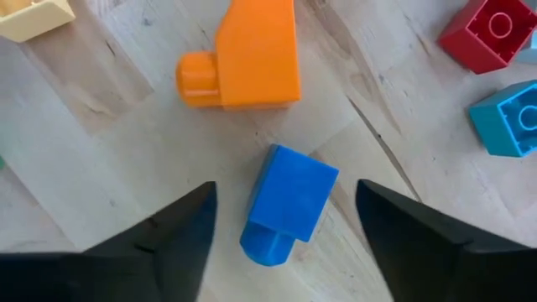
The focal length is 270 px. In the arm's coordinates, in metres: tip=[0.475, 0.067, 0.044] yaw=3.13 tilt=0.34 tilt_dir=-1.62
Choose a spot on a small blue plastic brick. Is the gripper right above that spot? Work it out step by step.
Small blue plastic brick: pixel (297, 179)
Where the gripper would land: (289, 188)
Offset right in the image: about 0.004 m
Offset up in the image: about 0.004 m
Image right, in the arm's axes = (cos(yaw), sin(yaw)) = (cos(3.13), sin(3.13)) = (-1.000, 0.012)
Image up, in the arm's axes = (-sin(yaw), cos(yaw)) = (-0.012, -1.000)
Move = offset right * image right + offset up * image up = 0.004 * (-1.000, 0.012) + 0.004 * (-0.012, -1.000) = (-0.004, -0.004) m
Goal = tip + move = (0.475, 0.067) + (-0.004, -0.004) = (0.471, 0.063) m
Length of the move = sqrt((-0.004)^2 + (-0.004)^2) = 0.006 m
Lined up (within 0.02 m)? 0.006 < 0.02, so yes
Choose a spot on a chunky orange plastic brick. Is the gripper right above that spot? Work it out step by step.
Chunky orange plastic brick: pixel (241, 76)
Where the gripper would land: (289, 188)
Offset right in the image: about -0.023 m
Offset up in the image: about 0.051 m
Image right, in the arm's axes = (cos(yaw), sin(yaw)) = (cos(3.13), sin(3.13)) = (-1.000, 0.012)
Image up, in the arm's axes = (-sin(yaw), cos(yaw)) = (-0.012, -1.000)
Move = offset right * image right + offset up * image up = -0.023 * (-1.000, 0.012) + 0.051 * (-0.012, -1.000) = (0.022, -0.051) m
Goal = tip + move = (0.475, 0.067) + (0.022, -0.051) = (0.497, 0.016) m
Length of the move = sqrt(0.022^2 + (-0.051)^2) = 0.056 m
Lined up (within 0.02 m)? 0.056 >= 0.02, so no
